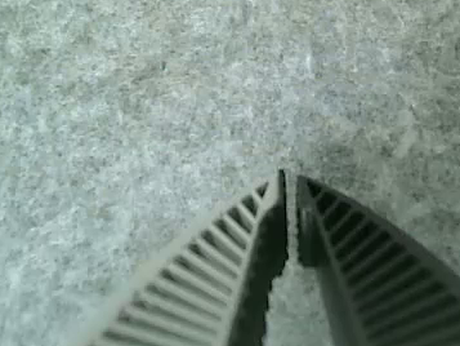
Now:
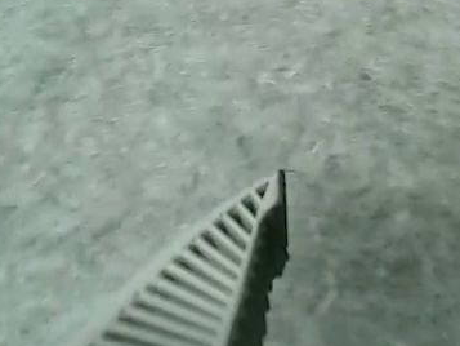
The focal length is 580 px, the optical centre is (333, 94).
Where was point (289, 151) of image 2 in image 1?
out of view
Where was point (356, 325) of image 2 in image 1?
[440, 169]
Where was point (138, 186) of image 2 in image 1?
[182, 21]
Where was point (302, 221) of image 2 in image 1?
[372, 55]
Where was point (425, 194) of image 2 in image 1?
out of view
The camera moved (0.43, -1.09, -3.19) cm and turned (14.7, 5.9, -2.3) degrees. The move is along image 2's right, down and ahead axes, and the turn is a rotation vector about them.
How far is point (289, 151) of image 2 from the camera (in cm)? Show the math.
In image 1: out of view, so can't triangulate
Depth ~ 20.5 cm
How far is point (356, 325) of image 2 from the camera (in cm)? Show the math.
In image 1: (440, 169)
Lens distortion: small
With the camera's turn undone = (440, 169) rotated by (-14.7, -5.9, 2.3) degrees = (378, 330)
Disparity in x = 378 - 356 = 22 px
Pixels from centre = 378 - 333 = 45 px
Depth = (focal length * move right - pixels from centre * move ahead) / disparity = (580 * 0.43 - 45 * (-3.19)) / 22 = (249.4 - (-143.55)) / 22 = 392.95 / 22 = 17.9 cm
